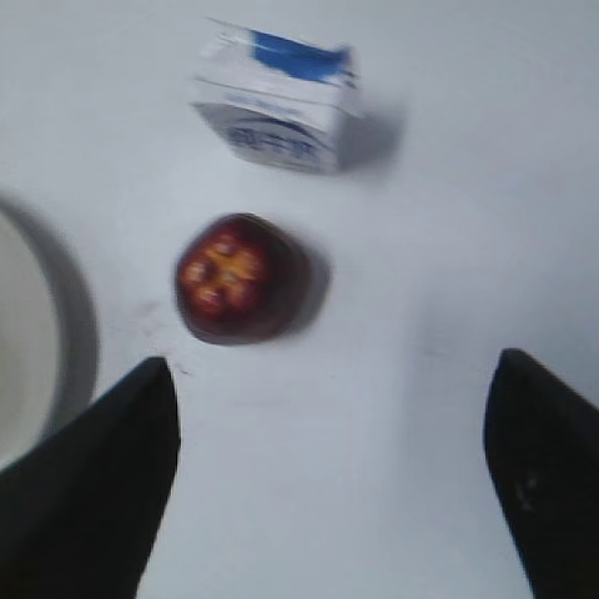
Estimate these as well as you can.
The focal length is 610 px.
Tell me the end-effector-frame translation to the milk carton at [277, 95]. Report lengths in millimetres. Tell me briefly.
20 mm to the left, 36 mm up and 168 mm forward in the gripper frame.

The dark red apple at [238, 277] — how far ahead of the fingertips along the approach axis? Report lengths in millimetres. Tell me briefly.
152 mm forward.

Lateral offset direction of the dark red apple at [238, 277] relative to the TCP: left or right? Tell me briefly.
Easy: left.

